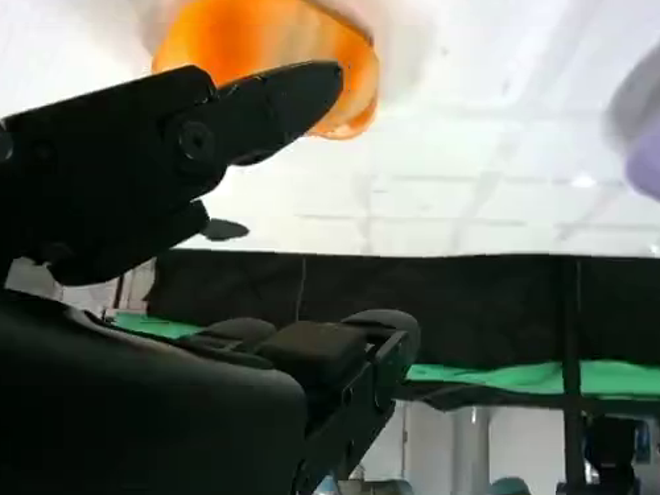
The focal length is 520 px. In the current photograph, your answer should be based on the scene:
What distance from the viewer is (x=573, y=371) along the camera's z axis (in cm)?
77.9

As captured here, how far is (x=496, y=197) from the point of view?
38.8cm

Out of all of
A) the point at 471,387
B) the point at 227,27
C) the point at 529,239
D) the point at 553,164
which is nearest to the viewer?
the point at 227,27

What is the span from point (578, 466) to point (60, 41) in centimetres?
79.8

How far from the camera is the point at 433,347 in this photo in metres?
0.829

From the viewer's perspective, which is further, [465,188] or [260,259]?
[260,259]

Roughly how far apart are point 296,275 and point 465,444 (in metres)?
0.888

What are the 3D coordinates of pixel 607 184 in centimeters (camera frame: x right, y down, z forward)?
(18.9, -4.3, 35.6)

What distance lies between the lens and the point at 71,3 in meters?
0.215

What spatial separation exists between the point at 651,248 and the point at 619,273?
14.22 inches

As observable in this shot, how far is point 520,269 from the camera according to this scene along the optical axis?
82.7cm

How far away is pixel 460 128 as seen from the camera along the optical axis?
0.296m

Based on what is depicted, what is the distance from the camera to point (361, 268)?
85.1 centimetres

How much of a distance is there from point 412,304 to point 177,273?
39.1 centimetres

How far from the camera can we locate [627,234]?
451 mm

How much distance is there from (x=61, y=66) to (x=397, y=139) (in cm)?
18.5

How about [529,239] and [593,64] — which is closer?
[593,64]

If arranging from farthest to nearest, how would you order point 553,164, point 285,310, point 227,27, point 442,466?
point 442,466, point 285,310, point 553,164, point 227,27

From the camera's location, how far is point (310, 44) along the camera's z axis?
0.675 feet

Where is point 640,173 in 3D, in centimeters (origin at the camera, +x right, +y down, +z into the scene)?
(17.9, -4.3, 30.2)

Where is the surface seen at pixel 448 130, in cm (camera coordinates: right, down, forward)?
(6.7, -6.7, 29.9)

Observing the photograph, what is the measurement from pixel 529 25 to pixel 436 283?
0.646 m

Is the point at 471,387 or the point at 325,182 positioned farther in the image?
the point at 471,387
